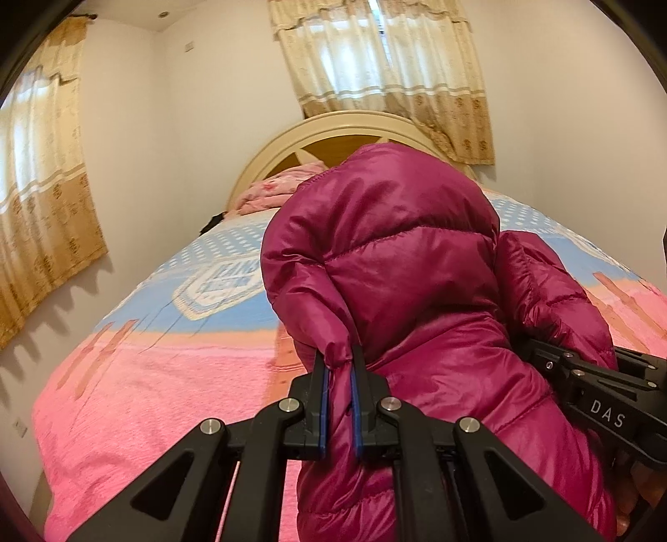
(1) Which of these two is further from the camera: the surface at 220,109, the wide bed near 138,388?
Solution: The farther one is the surface at 220,109.
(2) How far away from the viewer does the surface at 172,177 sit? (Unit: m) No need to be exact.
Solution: Estimated at 1.80 m.
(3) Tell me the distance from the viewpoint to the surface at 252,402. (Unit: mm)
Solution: It's roughly 289 mm from the lens.
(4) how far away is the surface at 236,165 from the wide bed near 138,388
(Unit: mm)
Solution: My estimate is 1910 mm.
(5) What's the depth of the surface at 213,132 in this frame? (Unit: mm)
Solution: 1638 mm.
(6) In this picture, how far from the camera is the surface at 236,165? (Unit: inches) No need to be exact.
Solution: 70 in or so.
